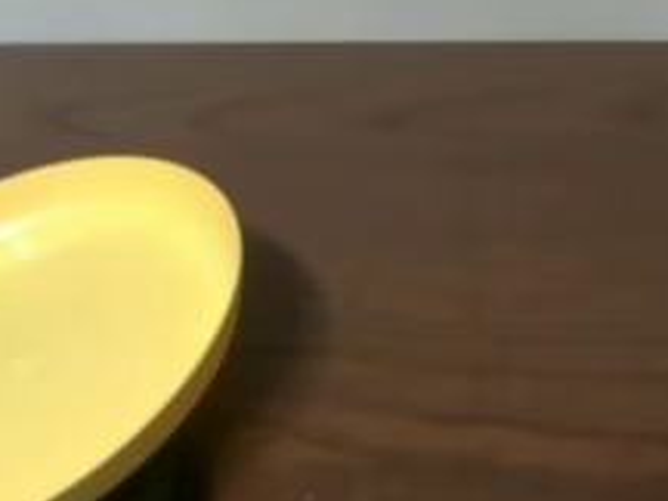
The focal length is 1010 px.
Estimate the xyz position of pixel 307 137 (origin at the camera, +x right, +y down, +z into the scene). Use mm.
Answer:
(-13, -61, 542)

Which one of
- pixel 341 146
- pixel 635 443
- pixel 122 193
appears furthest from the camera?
pixel 341 146

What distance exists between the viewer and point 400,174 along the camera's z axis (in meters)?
0.500

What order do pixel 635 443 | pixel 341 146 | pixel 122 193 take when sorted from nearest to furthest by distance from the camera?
pixel 635 443 → pixel 122 193 → pixel 341 146

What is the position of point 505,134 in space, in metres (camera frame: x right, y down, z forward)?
(0.092, -0.062, 0.524)

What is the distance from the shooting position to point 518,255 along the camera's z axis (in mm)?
433

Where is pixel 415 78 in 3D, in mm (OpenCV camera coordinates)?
(50, -103, 594)

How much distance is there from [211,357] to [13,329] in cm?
9.8

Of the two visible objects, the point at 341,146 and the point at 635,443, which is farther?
the point at 341,146

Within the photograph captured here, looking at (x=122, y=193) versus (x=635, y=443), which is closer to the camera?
(x=635, y=443)

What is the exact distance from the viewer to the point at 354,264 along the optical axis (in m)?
0.439

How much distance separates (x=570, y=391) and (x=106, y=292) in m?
0.178

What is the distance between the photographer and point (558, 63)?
593 millimetres

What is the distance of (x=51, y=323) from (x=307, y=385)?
0.325 feet

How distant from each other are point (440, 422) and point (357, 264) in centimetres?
10.4

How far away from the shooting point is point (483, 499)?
323mm

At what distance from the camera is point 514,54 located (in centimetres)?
60.7

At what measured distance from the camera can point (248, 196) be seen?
49.7 cm

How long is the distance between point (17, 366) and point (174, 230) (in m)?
0.077

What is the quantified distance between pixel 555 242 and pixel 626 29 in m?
0.224

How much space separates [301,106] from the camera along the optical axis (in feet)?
1.889

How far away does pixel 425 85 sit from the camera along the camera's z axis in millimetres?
585
